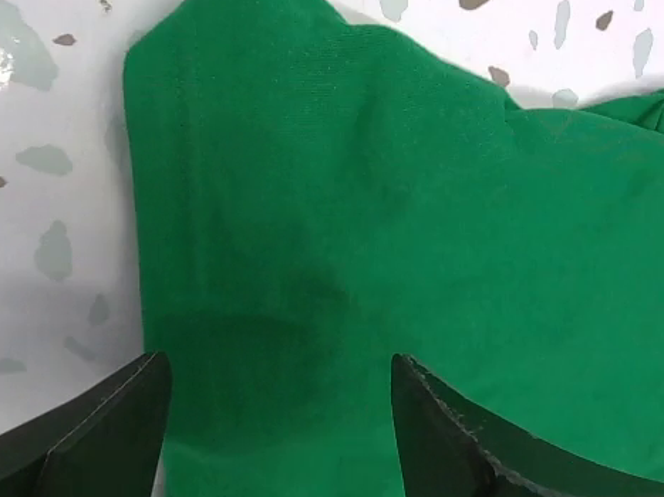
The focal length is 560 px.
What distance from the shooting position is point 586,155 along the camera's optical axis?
0.733ft

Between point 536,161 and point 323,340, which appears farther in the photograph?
point 536,161

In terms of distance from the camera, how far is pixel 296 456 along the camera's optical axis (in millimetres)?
185

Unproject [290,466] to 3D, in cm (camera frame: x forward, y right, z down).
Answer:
(18.5, -1.4, 7.5)

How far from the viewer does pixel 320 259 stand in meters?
0.17

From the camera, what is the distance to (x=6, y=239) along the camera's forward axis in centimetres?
14.7

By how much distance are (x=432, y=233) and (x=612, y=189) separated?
0.09 metres

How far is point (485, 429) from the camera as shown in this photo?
9.3 centimetres

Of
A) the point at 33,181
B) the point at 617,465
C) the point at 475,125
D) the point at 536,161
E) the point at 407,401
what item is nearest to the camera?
the point at 407,401

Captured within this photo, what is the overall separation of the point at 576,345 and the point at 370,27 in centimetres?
16.4

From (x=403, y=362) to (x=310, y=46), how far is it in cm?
9.3

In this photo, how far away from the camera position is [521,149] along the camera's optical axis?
208 mm

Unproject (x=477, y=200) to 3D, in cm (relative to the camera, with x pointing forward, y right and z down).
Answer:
(20.3, 5.2, -1.7)

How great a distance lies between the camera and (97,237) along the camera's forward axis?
0.16 metres

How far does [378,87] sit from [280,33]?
3.4 cm

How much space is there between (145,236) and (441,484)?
0.344 ft

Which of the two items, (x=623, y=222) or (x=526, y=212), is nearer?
(x=526, y=212)

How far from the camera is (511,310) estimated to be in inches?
8.75

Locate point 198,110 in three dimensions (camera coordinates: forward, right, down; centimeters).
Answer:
(15.3, -3.7, -3.8)

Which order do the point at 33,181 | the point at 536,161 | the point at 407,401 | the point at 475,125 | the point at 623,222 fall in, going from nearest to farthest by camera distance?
the point at 407,401 < the point at 33,181 < the point at 475,125 < the point at 536,161 < the point at 623,222

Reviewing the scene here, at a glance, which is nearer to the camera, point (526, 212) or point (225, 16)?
point (225, 16)

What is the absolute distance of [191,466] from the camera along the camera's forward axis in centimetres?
17.3
